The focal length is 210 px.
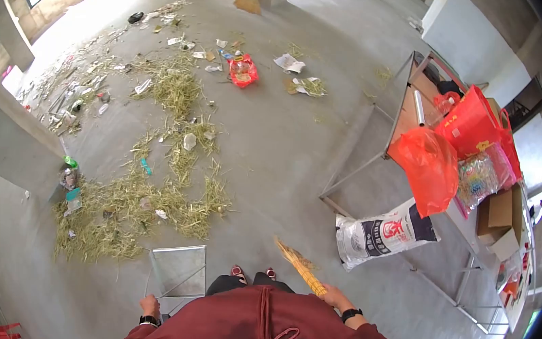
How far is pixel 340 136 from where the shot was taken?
1.758 metres

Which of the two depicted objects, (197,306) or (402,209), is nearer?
(197,306)

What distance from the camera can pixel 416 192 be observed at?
27.05 inches

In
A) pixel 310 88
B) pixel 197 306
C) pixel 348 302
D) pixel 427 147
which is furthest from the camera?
pixel 310 88

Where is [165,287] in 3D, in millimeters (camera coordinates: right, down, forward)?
(-617, 718, 989)

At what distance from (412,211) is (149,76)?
2395 millimetres

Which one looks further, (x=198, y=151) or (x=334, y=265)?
(x=198, y=151)

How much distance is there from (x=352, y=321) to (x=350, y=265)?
1048 millimetres

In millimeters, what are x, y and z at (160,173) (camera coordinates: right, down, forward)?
(-810, 38, 1392)

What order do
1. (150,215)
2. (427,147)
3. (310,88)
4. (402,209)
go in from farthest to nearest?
(310,88) > (150,215) > (402,209) > (427,147)

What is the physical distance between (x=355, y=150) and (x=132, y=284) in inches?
81.89

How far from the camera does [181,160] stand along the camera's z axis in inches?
57.31

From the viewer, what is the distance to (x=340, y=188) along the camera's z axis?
5.140ft

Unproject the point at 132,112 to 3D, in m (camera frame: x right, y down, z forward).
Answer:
(-1.240, -0.505, 1.533)

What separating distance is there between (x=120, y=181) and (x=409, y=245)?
2.060 m

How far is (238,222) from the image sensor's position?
1380mm

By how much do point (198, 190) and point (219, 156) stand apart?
0.296 m

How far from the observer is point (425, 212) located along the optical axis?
26.48 inches

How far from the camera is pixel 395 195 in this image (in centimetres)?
167.2

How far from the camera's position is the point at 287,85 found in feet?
6.111

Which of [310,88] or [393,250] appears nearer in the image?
[393,250]

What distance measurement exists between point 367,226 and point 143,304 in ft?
4.067

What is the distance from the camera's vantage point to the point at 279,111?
174.8cm
